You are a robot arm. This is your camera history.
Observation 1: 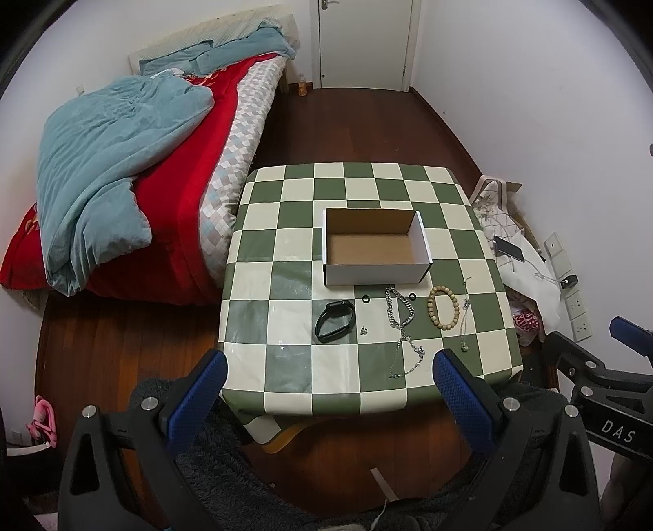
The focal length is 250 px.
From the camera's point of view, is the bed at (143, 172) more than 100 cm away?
No
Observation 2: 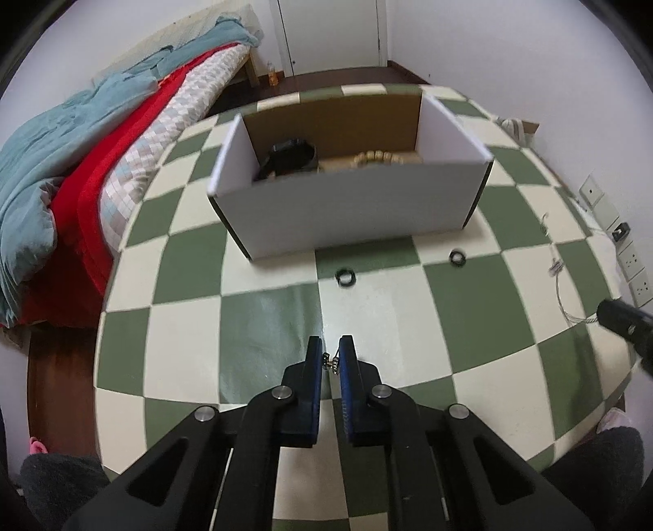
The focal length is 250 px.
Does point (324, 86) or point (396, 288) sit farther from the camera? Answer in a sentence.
Depth comparison of point (324, 86) and point (396, 288): the farther is point (324, 86).
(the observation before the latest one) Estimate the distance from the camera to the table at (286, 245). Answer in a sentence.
The camera is separated from the table at (286, 245) by 49.4 cm.
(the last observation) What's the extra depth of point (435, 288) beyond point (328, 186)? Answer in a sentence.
The additional distance from the camera to point (435, 288), beyond point (328, 186), is 2.7 cm.
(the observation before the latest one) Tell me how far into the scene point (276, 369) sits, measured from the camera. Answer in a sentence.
Point (276, 369) appears at a camera distance of 38.1 cm.
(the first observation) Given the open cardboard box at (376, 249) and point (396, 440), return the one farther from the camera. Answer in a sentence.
Between the open cardboard box at (376, 249) and point (396, 440), the greater distance from the camera belongs to point (396, 440).
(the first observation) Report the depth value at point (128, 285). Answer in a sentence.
The camera's distance to point (128, 285) comes out to 60.9 cm.
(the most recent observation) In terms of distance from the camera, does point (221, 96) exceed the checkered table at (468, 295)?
Yes
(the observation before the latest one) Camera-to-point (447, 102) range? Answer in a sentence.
The distance from the camera to point (447, 102) is 137.3 cm.
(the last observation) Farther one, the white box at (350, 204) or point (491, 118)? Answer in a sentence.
Comparing point (491, 118) and the white box at (350, 204), the more distant object is point (491, 118).
